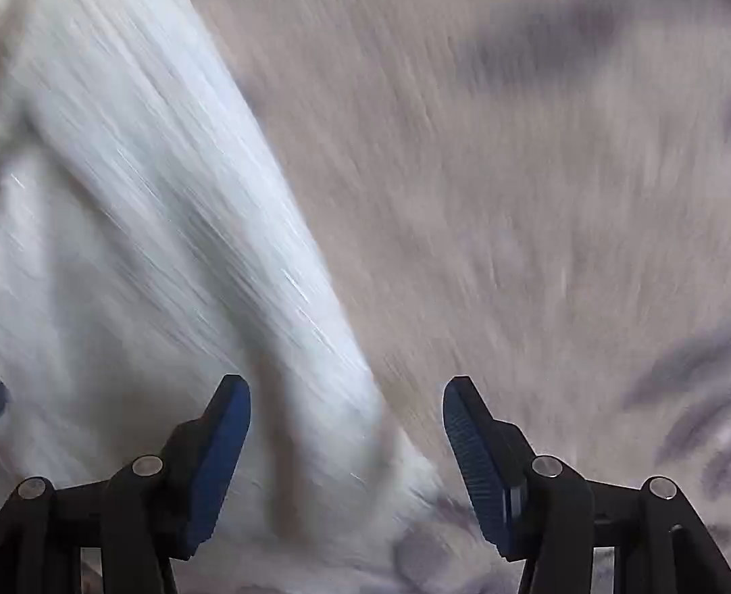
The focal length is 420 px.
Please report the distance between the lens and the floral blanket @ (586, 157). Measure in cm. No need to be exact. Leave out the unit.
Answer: 10
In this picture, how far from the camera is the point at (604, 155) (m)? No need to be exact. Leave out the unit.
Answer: 0.10
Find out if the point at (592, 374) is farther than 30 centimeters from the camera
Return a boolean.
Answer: false
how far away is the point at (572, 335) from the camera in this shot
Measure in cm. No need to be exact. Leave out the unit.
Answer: 11
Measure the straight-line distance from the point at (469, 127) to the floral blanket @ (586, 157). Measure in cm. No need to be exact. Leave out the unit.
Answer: 3
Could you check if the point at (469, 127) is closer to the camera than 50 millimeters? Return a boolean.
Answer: false
